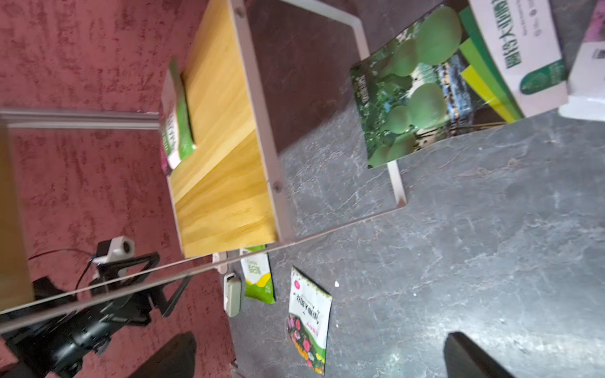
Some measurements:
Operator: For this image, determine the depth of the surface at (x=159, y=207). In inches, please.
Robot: 31.4 in
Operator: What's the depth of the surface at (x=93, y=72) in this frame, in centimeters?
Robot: 61.4 cm
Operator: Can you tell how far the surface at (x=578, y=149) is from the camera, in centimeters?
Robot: 17.5 cm
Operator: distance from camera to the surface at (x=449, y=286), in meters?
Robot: 0.255 m
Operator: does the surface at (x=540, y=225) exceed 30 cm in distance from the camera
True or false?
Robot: false
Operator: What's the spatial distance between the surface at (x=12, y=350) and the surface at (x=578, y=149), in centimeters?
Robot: 65.0 cm
